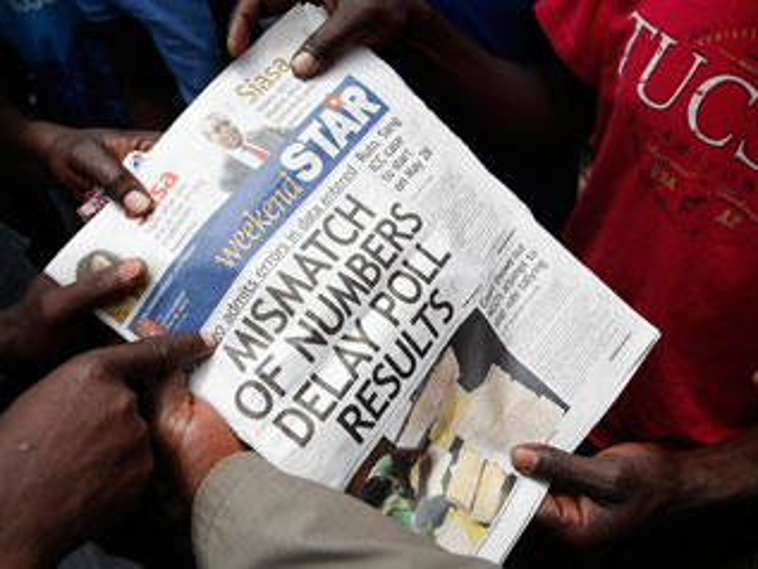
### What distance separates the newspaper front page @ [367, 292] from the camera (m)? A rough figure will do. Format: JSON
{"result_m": 0.61}

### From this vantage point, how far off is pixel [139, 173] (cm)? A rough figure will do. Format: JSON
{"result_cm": 61}

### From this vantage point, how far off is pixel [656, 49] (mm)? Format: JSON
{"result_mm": 621}

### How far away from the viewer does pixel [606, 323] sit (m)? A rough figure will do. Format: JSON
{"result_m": 0.64}

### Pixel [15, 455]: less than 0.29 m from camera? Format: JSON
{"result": false}

